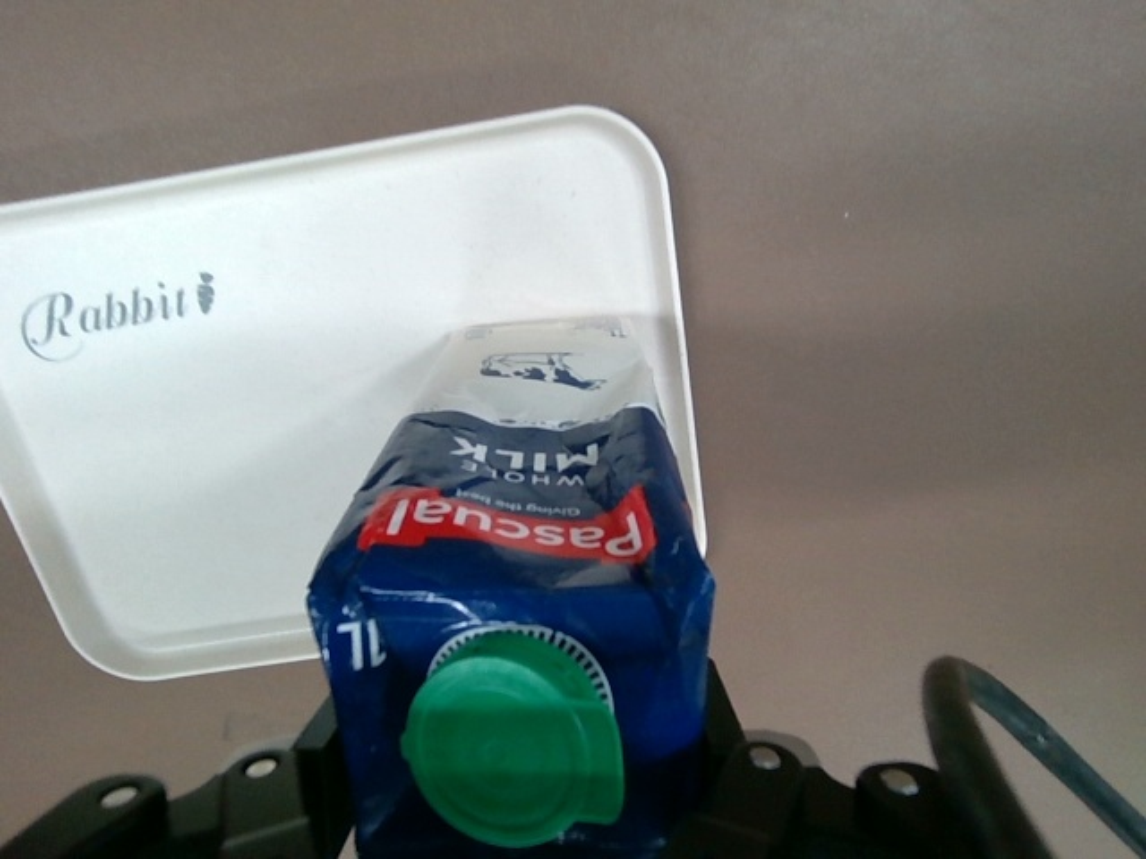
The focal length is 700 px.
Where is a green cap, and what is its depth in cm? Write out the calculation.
Location: (511, 741)
Opposite edges: (413, 768), (609, 709)
Span in pixels = √((609 - 413)² + (768 - 709)²) = 205 px
True span ≈ 3.1 cm
Depth = focal length · true span / span in pixels = 700 · 3.1 / 205 = 10.6 cm
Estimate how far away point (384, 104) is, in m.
0.263
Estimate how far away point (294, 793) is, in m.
0.104
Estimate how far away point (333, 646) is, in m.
0.102
